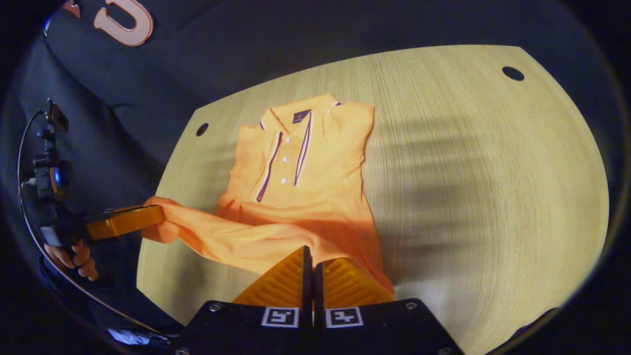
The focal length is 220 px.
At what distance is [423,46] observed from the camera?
375mm

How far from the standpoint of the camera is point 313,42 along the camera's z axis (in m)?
0.41

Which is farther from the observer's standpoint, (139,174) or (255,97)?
(139,174)

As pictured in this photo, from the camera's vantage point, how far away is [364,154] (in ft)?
1.00

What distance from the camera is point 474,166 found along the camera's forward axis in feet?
0.74

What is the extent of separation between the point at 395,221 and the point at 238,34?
541 mm

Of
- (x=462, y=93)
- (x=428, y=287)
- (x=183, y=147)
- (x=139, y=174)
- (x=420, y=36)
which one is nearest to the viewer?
(x=428, y=287)

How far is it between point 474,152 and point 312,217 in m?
0.24

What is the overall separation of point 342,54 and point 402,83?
0.20 metres

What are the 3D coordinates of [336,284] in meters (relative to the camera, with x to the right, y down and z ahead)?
(0.012, 0.065, 0.100)

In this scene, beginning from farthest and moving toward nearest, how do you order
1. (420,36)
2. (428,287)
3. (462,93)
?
(420,36) → (462,93) → (428,287)

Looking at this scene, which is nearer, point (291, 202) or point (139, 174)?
point (291, 202)

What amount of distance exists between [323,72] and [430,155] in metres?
0.36

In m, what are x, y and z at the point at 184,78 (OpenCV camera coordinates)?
(-0.418, -0.349, 0.516)

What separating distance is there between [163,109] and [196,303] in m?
0.67

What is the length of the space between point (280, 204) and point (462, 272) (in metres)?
0.26

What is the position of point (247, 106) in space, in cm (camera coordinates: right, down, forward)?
(-18.5, -21.5, 52.5)

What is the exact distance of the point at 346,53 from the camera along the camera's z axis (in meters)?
0.44

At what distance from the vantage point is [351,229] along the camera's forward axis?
0.814 ft

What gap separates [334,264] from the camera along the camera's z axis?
122mm

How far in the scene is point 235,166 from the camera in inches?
14.86

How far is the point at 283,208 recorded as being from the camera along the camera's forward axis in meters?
0.30

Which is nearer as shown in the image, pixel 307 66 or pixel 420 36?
pixel 420 36
